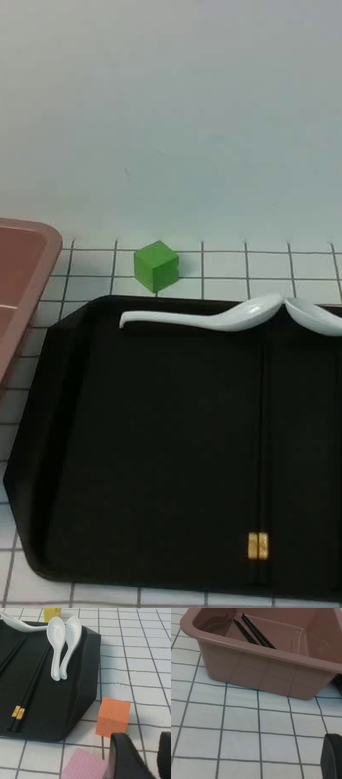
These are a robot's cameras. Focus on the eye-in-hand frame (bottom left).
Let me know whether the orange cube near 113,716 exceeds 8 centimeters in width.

no

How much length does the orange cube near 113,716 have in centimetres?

4.8

